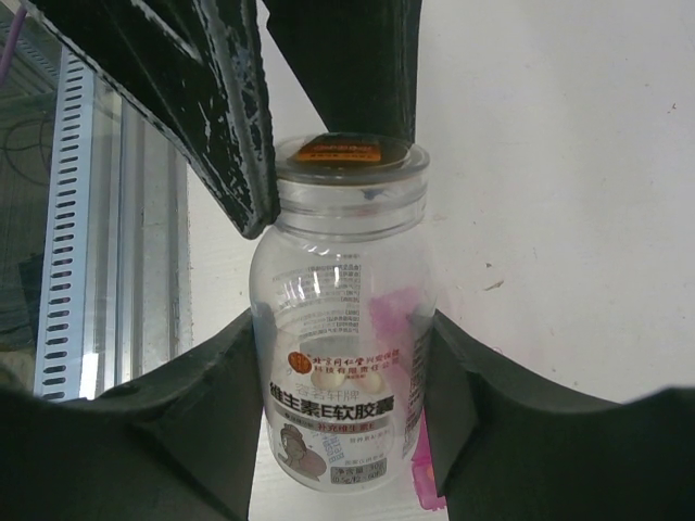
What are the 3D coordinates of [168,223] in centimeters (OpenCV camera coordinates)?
(-15.1, -3.4, 35.3)

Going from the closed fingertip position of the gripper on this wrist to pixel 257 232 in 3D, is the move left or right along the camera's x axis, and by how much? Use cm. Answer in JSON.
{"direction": "left", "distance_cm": 1.9}

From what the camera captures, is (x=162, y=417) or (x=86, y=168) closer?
(x=162, y=417)

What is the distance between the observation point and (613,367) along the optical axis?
0.291m

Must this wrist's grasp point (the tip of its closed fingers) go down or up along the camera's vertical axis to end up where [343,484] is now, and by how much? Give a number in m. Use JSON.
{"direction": "down", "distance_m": 0.046}

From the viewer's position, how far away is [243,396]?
0.107 m

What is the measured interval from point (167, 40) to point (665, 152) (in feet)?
1.257

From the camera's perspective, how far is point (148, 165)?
371mm

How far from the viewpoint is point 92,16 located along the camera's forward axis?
3.69 inches

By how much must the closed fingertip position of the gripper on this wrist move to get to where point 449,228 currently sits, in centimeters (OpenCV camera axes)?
(7.9, -4.5, 18.0)

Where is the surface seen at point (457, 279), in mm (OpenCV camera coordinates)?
(81, 12, 318)

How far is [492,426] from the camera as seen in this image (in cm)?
7.1

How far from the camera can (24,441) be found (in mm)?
40

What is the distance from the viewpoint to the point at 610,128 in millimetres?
342

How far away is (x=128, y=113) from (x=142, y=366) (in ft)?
0.763

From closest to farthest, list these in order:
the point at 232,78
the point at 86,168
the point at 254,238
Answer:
the point at 232,78 → the point at 254,238 → the point at 86,168

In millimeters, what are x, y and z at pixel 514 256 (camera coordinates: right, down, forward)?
(125, -5, 319)

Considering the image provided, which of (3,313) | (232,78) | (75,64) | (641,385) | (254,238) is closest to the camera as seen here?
(232,78)

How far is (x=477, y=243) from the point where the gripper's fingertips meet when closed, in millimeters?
204

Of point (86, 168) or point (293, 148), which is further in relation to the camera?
point (86, 168)

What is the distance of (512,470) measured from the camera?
6.4 cm

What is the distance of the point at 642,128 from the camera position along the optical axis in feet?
1.116

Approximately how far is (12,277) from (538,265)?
42.8 cm

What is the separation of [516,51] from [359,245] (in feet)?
1.182

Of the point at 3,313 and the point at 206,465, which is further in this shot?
the point at 3,313

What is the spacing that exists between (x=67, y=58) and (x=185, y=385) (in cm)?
47.5

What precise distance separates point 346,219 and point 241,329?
47 millimetres
